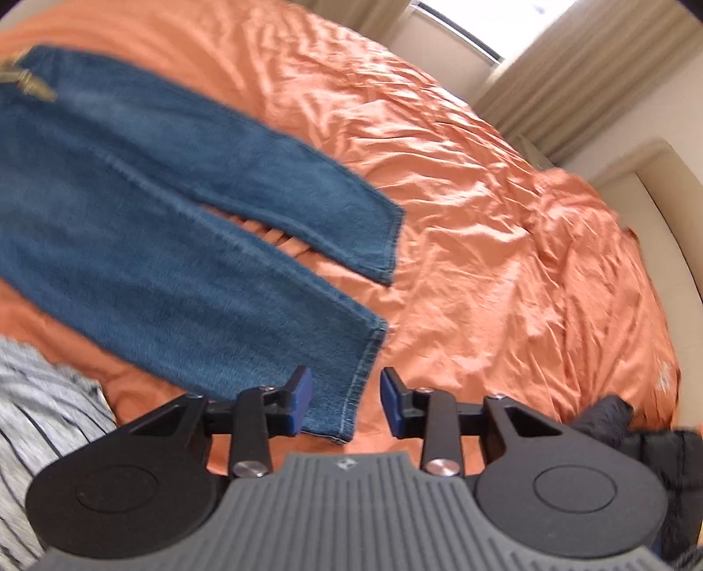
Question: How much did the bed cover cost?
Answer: I can't tell from the photo how much the bed cover cost.

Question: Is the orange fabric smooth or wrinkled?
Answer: The orange fabric is wrinkled.

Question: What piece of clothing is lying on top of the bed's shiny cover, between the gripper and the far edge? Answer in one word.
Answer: Jeans

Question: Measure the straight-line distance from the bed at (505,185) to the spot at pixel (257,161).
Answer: 662mm

